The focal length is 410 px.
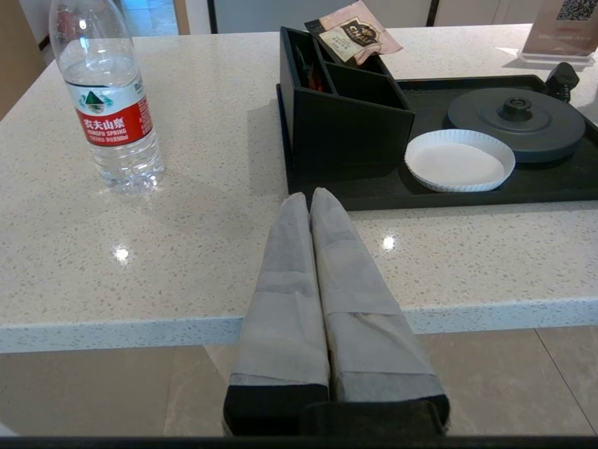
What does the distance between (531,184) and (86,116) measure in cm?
42.5

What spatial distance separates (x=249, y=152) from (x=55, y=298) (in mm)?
246

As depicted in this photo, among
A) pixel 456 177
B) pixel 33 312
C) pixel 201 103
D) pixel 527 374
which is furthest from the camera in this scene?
pixel 527 374

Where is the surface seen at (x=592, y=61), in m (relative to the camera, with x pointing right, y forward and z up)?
(0.438, 0.640, 0.245)

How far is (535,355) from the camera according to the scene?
1.237 meters

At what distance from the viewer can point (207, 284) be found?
32.2 cm

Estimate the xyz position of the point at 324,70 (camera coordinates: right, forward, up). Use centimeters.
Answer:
(2.5, 41.6, 15.7)

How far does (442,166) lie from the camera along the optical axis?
1.418 ft

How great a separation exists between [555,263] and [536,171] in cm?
12.6

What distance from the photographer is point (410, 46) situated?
0.691 metres

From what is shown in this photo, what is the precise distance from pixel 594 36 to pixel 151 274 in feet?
2.331

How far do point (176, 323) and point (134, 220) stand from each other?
123mm

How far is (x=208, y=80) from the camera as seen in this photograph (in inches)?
23.24

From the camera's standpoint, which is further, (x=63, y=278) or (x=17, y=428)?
(x=17, y=428)

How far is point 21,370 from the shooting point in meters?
0.444

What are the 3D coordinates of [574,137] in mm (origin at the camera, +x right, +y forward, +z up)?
(287, 443, 91)

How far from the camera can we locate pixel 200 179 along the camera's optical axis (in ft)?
1.372

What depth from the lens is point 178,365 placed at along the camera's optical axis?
1153 millimetres

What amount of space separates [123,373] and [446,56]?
803 mm

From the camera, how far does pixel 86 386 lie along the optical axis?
0.600 meters

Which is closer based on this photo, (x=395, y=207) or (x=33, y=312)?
(x=33, y=312)

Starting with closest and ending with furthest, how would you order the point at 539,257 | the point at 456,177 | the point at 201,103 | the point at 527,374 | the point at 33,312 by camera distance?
the point at 33,312 → the point at 539,257 → the point at 456,177 → the point at 201,103 → the point at 527,374

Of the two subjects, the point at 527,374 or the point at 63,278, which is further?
the point at 527,374
